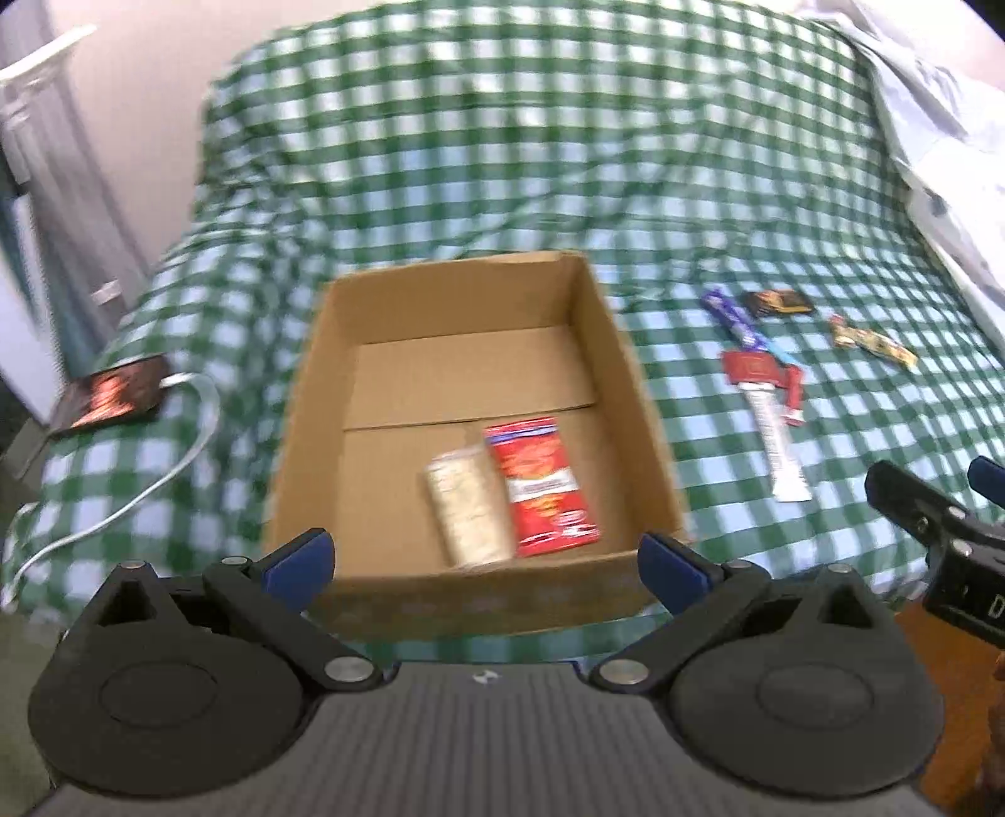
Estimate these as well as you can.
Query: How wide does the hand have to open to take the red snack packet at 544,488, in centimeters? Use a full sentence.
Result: The red snack packet at 544,488 is approximately 6.1 centimeters in width.
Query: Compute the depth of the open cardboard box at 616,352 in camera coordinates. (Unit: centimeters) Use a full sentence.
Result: The distance between the lens and the open cardboard box at 616,352 is 40.2 centimeters.
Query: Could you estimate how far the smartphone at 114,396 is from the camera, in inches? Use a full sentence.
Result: The z-distance from the camera to the smartphone at 114,396 is 13.3 inches.
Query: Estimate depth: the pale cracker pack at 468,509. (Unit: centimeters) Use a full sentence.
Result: In this image, the depth of the pale cracker pack at 468,509 is roughly 37.6 centimeters.
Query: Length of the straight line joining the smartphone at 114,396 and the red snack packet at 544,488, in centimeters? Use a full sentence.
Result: A string stretched from the smartphone at 114,396 to the red snack packet at 544,488 would measure 41.8 centimeters.
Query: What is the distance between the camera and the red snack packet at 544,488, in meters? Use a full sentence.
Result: The red snack packet at 544,488 sits 0.402 meters from the camera.
